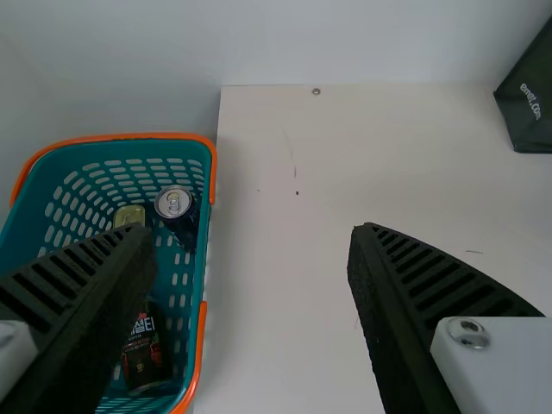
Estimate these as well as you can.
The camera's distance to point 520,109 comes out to 51.4 centimeters.
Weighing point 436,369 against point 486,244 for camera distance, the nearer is point 436,369.
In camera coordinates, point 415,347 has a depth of 7.0 centimeters.
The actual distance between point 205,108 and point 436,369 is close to 64.3 centimeters.
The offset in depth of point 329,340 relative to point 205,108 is -23.8 centimeters.
